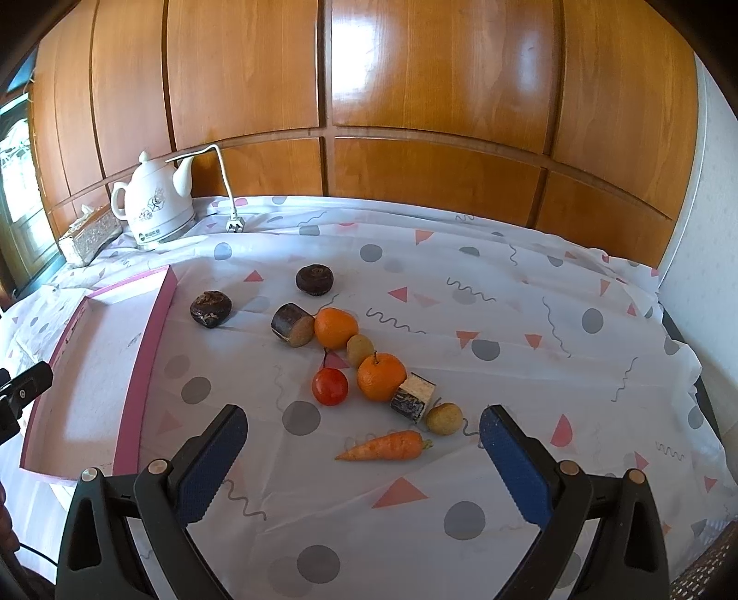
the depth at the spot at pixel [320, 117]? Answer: approx. 39.6 cm
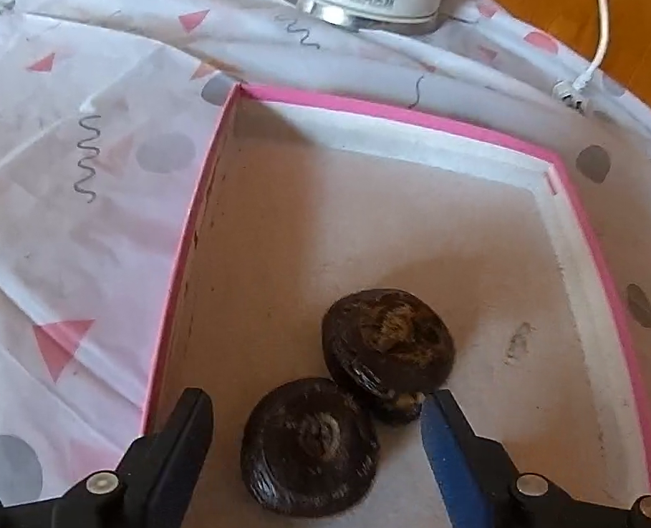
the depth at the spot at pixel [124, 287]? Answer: approx. 16.2 cm
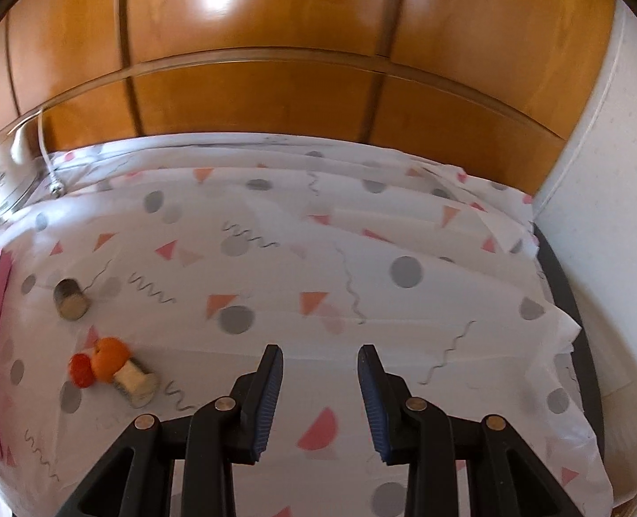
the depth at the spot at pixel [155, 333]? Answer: approx. 20.4 cm
